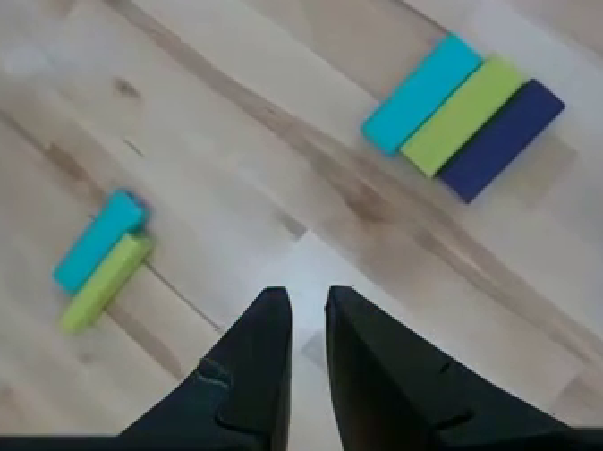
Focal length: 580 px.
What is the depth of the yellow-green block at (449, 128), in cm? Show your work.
Physical span ≈ 7.6 cm
Endpoints: (415, 164), (511, 65)
Span in pixels = √((511 - 415)² + (164 - 65)²) = 138 px
Distance from the camera = focal length × physical span / span in pixels = 580 × 7.6 / 138 = 31.9 cm
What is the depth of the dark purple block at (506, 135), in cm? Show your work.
Physical span ≈ 7.5 cm
Endpoints: (453, 190), (549, 91)
Span in pixels = √((549 - 453)² + (190 - 91)²) = 138 px
Distance from the camera = focal length × physical span / span in pixels = 580 × 7.5 / 138 = 31.5 cm
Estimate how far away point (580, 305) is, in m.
0.330
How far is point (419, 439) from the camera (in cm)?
6.4
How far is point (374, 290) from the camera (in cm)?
35.5
